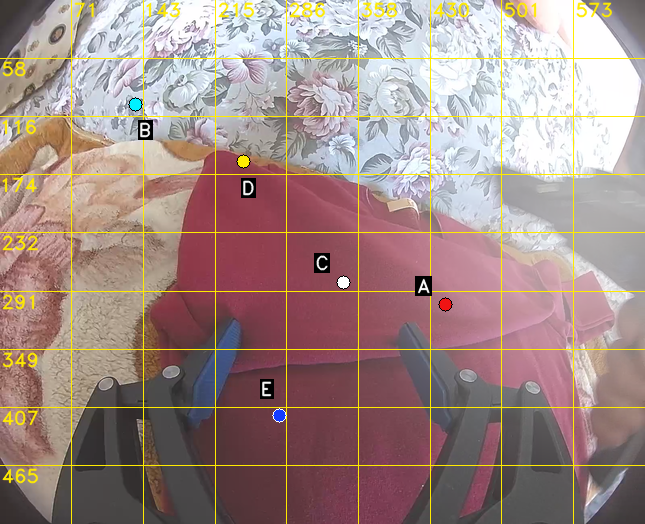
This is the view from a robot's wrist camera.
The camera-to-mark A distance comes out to 144mm.
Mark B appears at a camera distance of 218mm.
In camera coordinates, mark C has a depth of 134mm.
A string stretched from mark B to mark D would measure 253mm.
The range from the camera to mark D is 165mm.
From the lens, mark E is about 92mm away.
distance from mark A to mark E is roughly 118mm
